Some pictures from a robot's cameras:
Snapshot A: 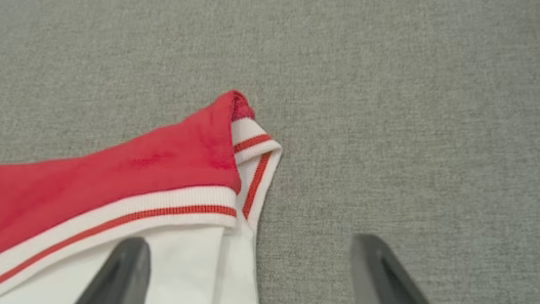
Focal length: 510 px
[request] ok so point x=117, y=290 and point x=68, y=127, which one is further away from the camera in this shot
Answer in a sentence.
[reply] Between point x=68, y=127 and point x=117, y=290, the one that lies farther from the camera is point x=68, y=127.
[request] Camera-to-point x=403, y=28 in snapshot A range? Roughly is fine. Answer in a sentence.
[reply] Measured from the camera, point x=403, y=28 in snapshot A is 26 cm away.
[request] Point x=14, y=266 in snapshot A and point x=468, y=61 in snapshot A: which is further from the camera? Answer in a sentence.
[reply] Between point x=14, y=266 in snapshot A and point x=468, y=61 in snapshot A, the greater distance from the camera belongs to point x=468, y=61 in snapshot A.
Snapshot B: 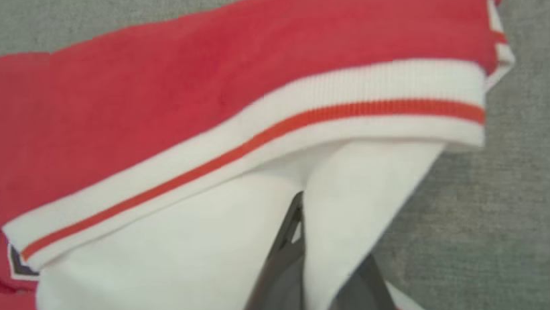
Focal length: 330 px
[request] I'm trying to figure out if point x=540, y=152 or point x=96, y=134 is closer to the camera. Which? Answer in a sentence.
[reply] Of point x=540, y=152 and point x=96, y=134, nearest the camera position is point x=540, y=152.
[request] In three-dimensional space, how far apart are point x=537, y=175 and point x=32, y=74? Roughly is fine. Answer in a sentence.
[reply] The real-world distance between point x=537, y=175 and point x=32, y=74 is approximately 18 cm.
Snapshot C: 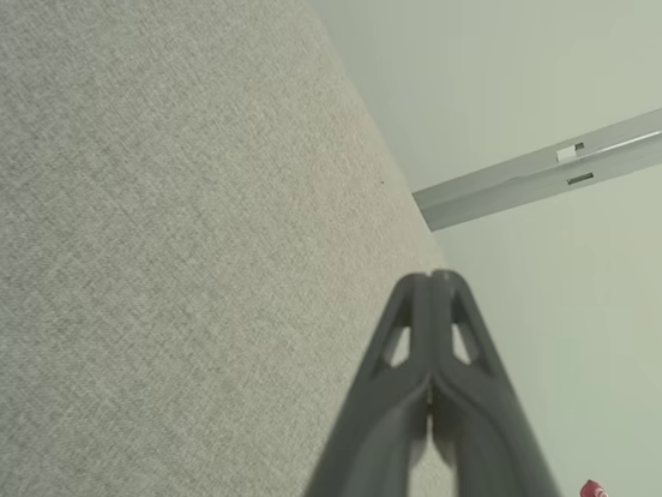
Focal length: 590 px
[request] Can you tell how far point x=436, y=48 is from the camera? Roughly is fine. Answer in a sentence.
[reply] Looking through the camera, point x=436, y=48 is about 71 cm away.
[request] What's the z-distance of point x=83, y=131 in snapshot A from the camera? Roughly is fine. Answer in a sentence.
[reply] Looking through the camera, point x=83, y=131 in snapshot A is about 25 cm away.
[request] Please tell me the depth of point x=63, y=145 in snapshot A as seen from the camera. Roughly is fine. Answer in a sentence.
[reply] Point x=63, y=145 in snapshot A sits 24 cm from the camera.
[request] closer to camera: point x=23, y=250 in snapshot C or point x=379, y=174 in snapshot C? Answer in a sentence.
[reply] When point x=23, y=250 in snapshot C and point x=379, y=174 in snapshot C are compared by distance to the camera, the closer is point x=23, y=250 in snapshot C.
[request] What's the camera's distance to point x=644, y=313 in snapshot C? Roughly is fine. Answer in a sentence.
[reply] The distance from the camera to point x=644, y=313 in snapshot C comes out to 85 cm.
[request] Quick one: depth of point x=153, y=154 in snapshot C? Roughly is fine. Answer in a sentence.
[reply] The image puts point x=153, y=154 in snapshot C at a depth of 23 cm.
